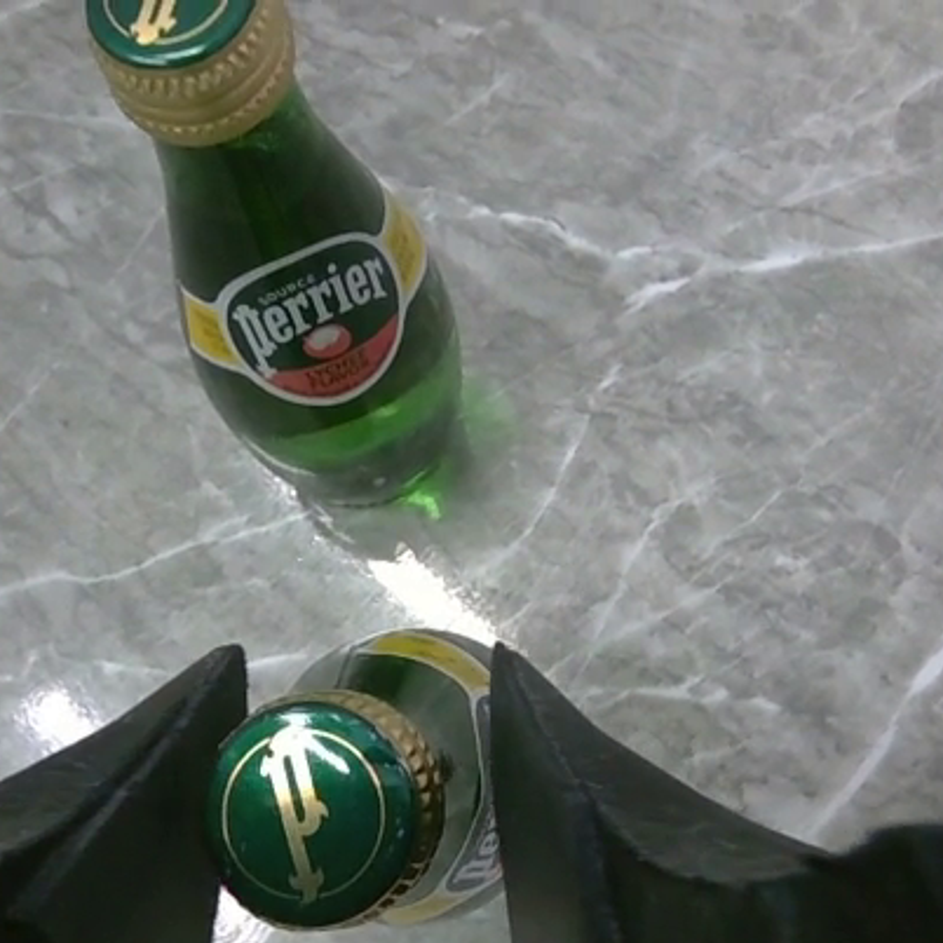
Should the photographer's focus distance for the green cap at 327,796 be set farther or nearer compared with that for the bottle at 317,317?
nearer
If the camera pans right, will the green cap at 327,796 drift toward the middle of the frame?
no
Does the bottle at 317,317 fail to be nearer the lens than the green cap at 327,796?
yes
Which side of the photo, bottom or top, should a crop start from so that the bottle at 317,317 disappears before the green cap at 327,796?
top
After mirroring the image top-to-bottom, which would appear higher, the bottle at 317,317 or the green cap at 327,796?
the green cap
Imagine arms parked at each side of the frame. Which arm, left or right, would need to stretch less to reach the bottle at 317,317?
left
